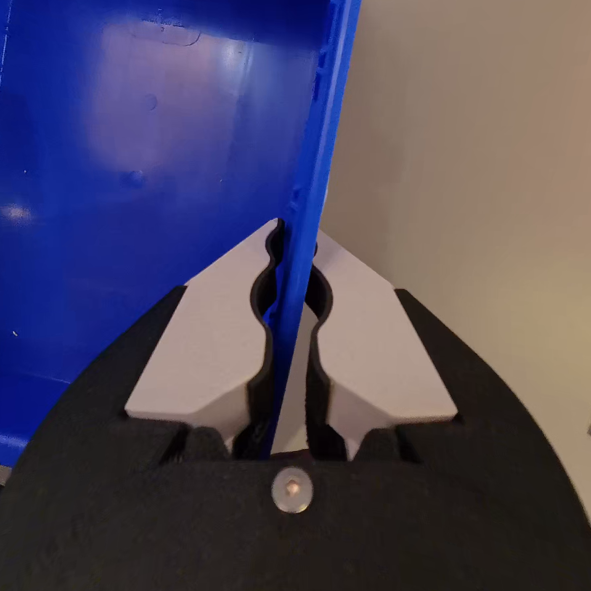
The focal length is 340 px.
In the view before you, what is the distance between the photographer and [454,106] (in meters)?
0.173

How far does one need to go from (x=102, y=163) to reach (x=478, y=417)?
207mm

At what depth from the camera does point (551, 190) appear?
0.584 feet

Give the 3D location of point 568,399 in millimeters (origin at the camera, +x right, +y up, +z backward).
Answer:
(150, -55, -197)

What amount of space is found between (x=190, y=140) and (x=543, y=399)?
0.242m

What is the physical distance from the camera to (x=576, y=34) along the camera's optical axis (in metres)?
0.163

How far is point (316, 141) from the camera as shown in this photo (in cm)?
9.8

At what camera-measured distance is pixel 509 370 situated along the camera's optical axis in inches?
7.76

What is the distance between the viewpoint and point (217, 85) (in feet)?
0.560

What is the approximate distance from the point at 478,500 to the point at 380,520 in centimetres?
1.5

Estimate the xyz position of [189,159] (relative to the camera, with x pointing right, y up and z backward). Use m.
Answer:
(-0.059, 0.077, -0.178)

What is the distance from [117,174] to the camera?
18.1 cm

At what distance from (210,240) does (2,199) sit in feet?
0.409

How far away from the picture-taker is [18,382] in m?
0.195

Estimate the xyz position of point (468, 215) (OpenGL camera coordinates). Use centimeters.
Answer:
(9.5, 4.6, -18.3)

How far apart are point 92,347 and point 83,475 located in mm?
163

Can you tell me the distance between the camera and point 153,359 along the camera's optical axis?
0.076 m
